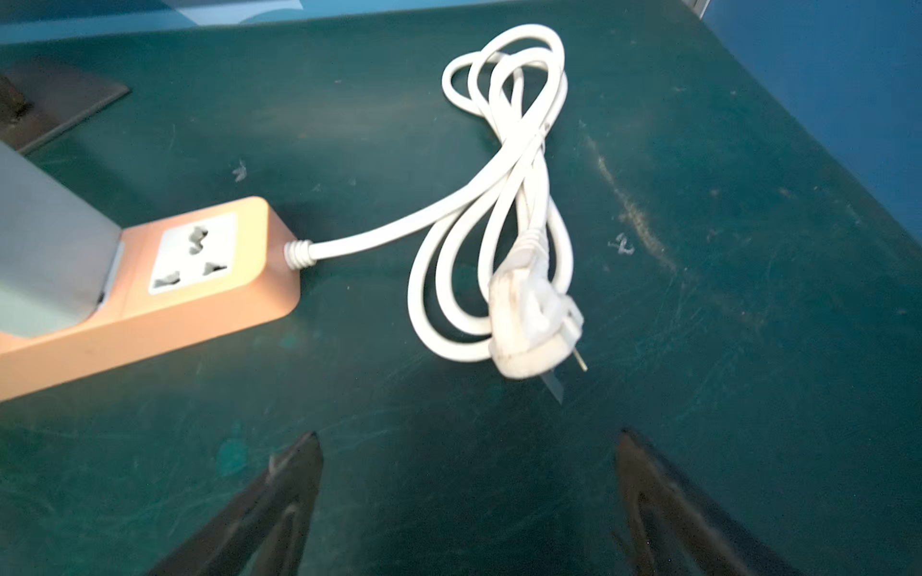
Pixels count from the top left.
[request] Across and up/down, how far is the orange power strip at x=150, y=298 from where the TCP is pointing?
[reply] left 130mm, up 18mm
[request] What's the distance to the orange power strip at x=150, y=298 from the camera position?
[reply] about 134mm
